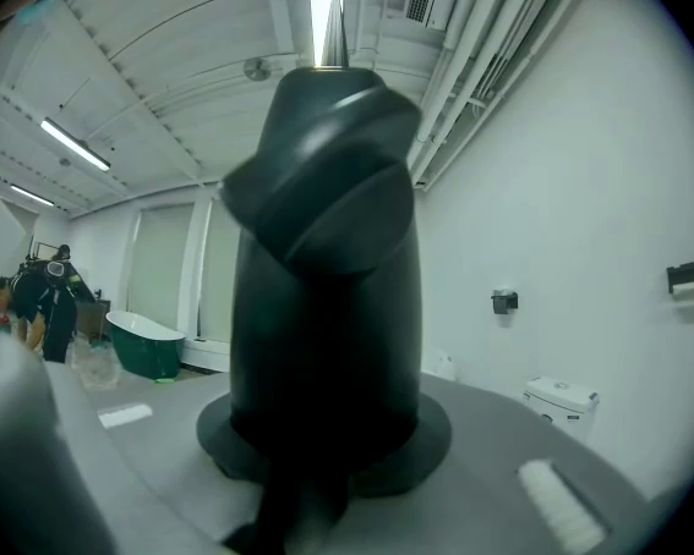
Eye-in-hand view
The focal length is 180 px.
Q1. Estimate the distance from the camera to the surface at x=422, y=240. Round it. Spell it out.
A1. two hundred thirty-six centimetres

Q2. Estimate the distance from the camera to the surface at x=488, y=199. Round it. Spell it out.
A2. one hundred twenty-two centimetres

Q3. Estimate the distance from the camera to the surface at x=198, y=163. Round it. Spell it out.
A3. one hundred seventy-eight centimetres

